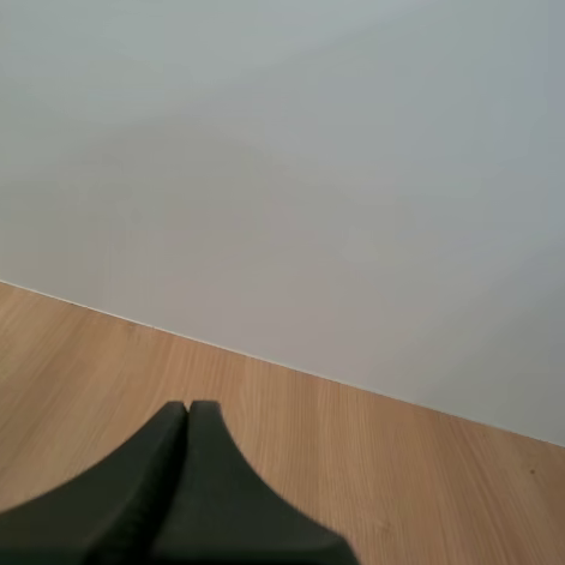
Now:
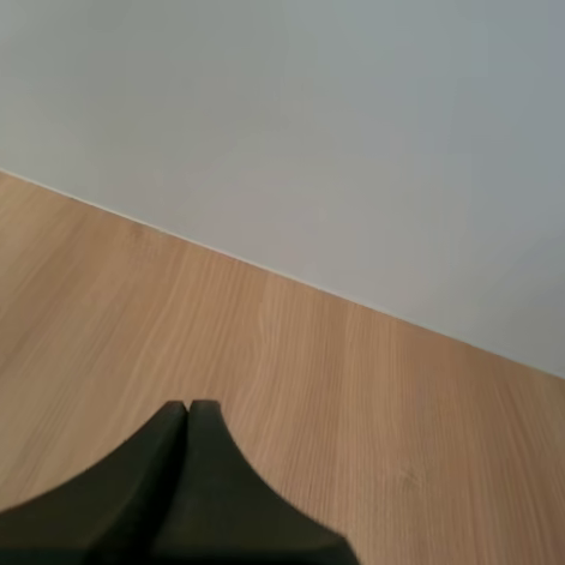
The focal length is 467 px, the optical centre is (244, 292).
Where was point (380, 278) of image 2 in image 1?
[343, 355]
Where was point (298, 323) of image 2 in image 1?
[275, 399]
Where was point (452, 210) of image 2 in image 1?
[392, 291]
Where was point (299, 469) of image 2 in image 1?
hidden
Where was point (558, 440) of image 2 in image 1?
[518, 488]
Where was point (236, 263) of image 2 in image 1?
[218, 351]
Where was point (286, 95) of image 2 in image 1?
[248, 211]
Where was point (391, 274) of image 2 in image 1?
[351, 350]
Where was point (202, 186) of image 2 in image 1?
[185, 286]
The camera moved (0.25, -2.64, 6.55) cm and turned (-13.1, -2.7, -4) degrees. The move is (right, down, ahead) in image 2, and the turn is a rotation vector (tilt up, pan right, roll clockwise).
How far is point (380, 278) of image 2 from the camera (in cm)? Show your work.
Match in image 1: (343, 355)
Lens distortion: small
Without the rotation = (343, 355) rotated by (13.1, 2.7, 4) degrees = (365, 255)
Parallax in y = 255 - 278 = -23 px
Pixels from centre = 255 - 292 = -37 px
Depth = (focal length × move down - pixels from centre × move ahead) / parallax = (467 × (-2.64) - (-37) × 6.55) / (-23) = (-1232.88 - (-242.35)) / (-23) = -990.53 / (-23) = 43.1 cm
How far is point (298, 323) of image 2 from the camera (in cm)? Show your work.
Match in image 1: (275, 399)
Lens distortion: small
Without the rotation = (275, 399) rotated by (13.1, 2.7, 4) degrees = (292, 293)
Parallax in y = 293 - 323 = -30 px
Pixels from centre = 293 - 292 = 1 px
Depth = (focal length × move down - pixels from centre × move ahead) / parallax = (467 × (-2.64) - 1 × 6.55) / (-30) = (-1232.88 - 6.55) / (-30) = -1239.43 / (-30) = 41.3 cm
